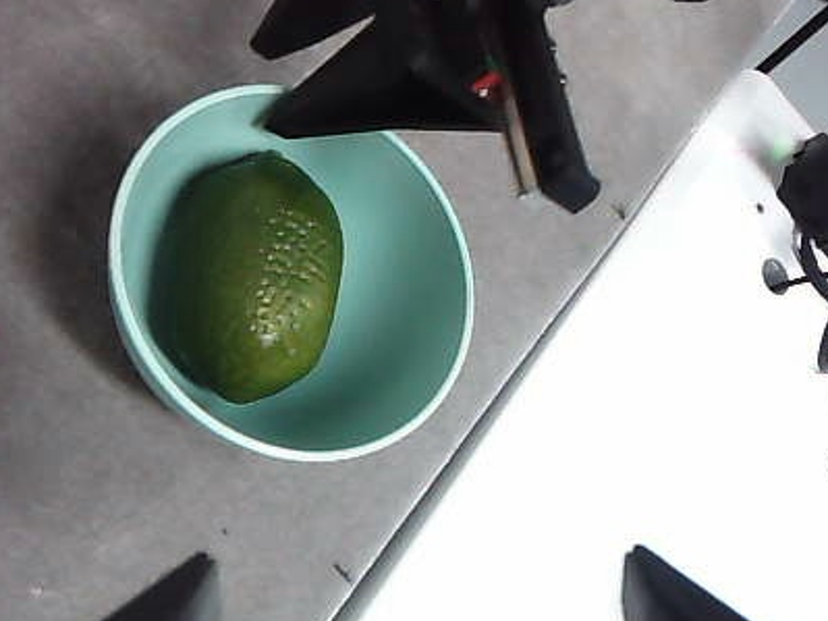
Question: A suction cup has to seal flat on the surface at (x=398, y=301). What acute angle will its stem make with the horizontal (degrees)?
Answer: 26

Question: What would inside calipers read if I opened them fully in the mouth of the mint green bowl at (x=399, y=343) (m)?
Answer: 0.113

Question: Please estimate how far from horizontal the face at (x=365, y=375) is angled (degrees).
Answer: 63

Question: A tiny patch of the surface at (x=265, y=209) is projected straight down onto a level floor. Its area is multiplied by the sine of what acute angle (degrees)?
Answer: 71

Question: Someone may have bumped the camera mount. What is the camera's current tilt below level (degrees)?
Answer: 56

